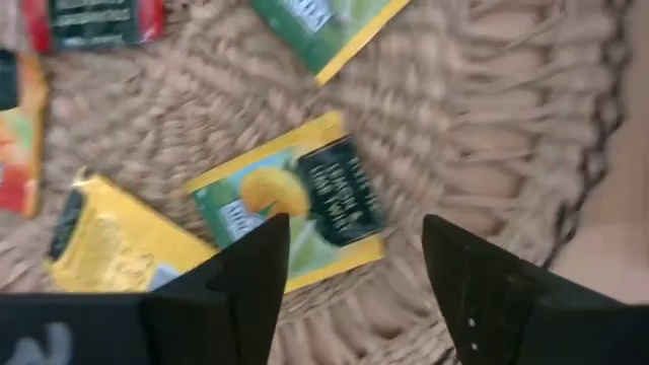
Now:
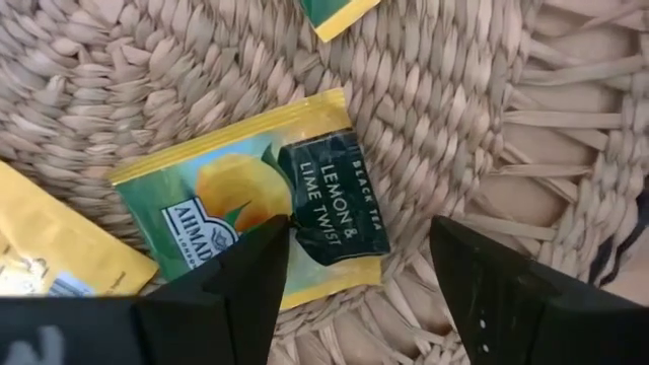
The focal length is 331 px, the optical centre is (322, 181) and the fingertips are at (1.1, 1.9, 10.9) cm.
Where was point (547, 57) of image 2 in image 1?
[485, 72]
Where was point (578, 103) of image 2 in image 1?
[516, 103]
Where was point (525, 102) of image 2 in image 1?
[474, 107]
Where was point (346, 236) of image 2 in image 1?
[353, 218]
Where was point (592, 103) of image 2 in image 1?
[527, 101]
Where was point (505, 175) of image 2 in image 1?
[470, 162]
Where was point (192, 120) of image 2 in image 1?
[238, 148]
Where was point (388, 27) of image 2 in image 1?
[365, 69]
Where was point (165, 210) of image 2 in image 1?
[220, 209]
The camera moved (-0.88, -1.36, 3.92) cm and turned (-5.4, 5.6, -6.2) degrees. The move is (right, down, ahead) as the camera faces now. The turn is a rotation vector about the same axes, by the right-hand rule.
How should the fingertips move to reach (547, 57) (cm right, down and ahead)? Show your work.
Match in image 1: (485, 72)
Lens distortion: small
Corrected for the turn = (485, 72) rotated by (5.4, -5.6, 6.2) degrees = (463, 59)
Shift in x = 463 - 547 = -84 px
Pixels from centre = 463 - 322 = 141 px
Depth = (focal length * move right - pixels from centre * move ahead) / shift = (331 * (-0.88) - 141 * 3.92) / (-84) = (-291.28 - 552.72) / (-84) = -844 / (-84) = 10.0 cm
Right of the camera = (x - centre x) * depth / focal length = (547 - 322) * 10.0 / 331 = 6.8 cm
Down from the camera = (y - centre y) * depth / focal length = (57 - 181) * 10.0 / 331 = -3.7 cm
Offset = (right, down, depth) - fingertips = (6.8, -3.7, 10.0) - (1.1, 1.9, 10.9) = (5.7, -5.6, -0.9) cm
Between the fingers? no
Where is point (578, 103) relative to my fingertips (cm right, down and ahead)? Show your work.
Match in image 1: (516, 103)
Lens distortion: small
Corrected for the turn = (516, 103) rotated by (5.4, -5.6, 6.2) degrees = (487, 94)
Shift in x = 487 - 578 = -91 px
Pixels from centre = 487 - 322 = 165 px
Depth = (focal length * move right - pixels from centre * move ahead) / shift = (331 * (-0.88) - 165 * 3.92) / (-91) = (-291.28 - 646.8) / (-91) = -938.08 / (-91) = 10.3 cm
Right of the camera = (x - centre x) * depth / focal length = (578 - 322) * 10.3 / 331 = 8.0 cm
Down from the camera = (y - centre y) * depth / focal length = (103 - 181) * 10.3 / 331 = -2.4 cm
Offset = (right, down, depth) - fingertips = (8.0, -2.4, 10.3) - (1.1, 1.9, 10.9) = (6.9, -4.3, -0.6) cm
Between the fingers? no
